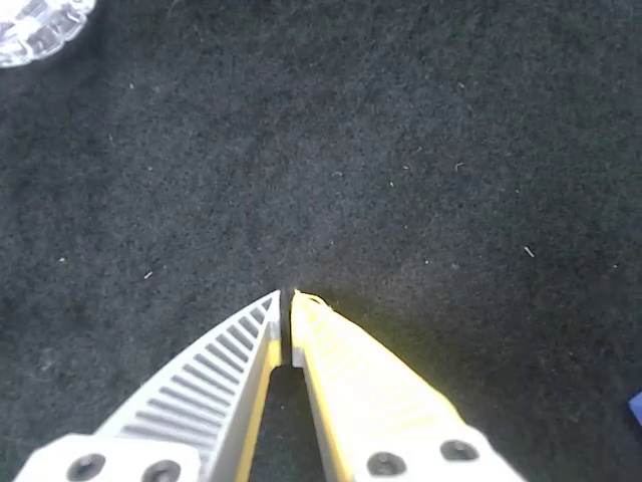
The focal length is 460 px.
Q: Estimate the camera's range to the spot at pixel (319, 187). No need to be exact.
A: 14 cm
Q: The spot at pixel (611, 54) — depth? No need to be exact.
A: 14 cm
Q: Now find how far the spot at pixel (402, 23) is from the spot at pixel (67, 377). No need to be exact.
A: 14 cm
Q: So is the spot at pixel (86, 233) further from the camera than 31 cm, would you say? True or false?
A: False
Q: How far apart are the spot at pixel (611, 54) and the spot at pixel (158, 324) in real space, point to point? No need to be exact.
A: 16 cm
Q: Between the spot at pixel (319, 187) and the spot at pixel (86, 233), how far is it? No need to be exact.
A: 7 cm
